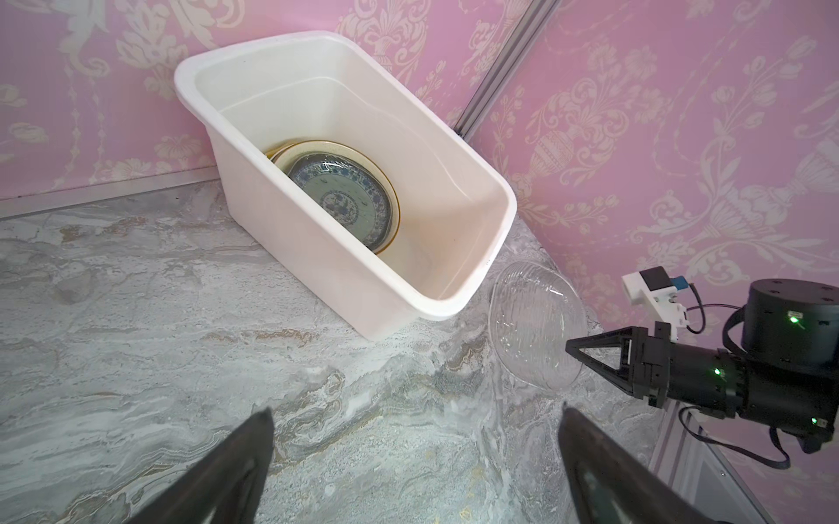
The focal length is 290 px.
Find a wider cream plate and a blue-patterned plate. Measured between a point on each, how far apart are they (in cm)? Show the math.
Wider cream plate: at (318, 149), depth ~ 41.6 cm
Blue-patterned plate: at (340, 200), depth ~ 41.8 cm
Difference across the image ~ 7.4 cm
Depth difference = 41.8 - 41.6 = 0.2 cm
Distance = sqrt(difference across the image**2 + depth difference**2) = sqrt(7.4**2 + 0.2**2) = 7.4 cm
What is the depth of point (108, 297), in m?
0.307
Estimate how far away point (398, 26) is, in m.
0.436
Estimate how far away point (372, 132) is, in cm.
44.0
